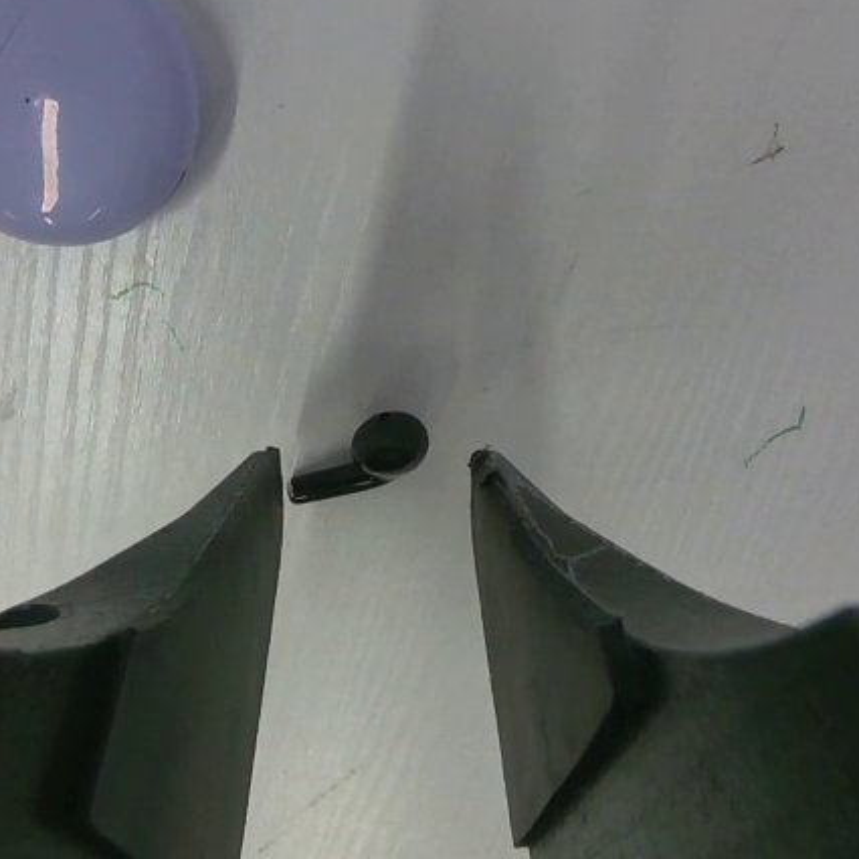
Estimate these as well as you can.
Tell me if the lilac disc at column 43, row 69 is further right than the fingers. Reply YES or NO. Answer: NO
how far is the hand from the tiny black earbud at column 389, row 445 at the finger tips
Reply in plain English. Answer: The fingertips are 10 mm from the tiny black earbud at column 389, row 445.
What distance along the pointing axis separates the jaws from the lilac disc at column 43, row 69? Reply in plain English. Answer: 36 mm from the fingertips.
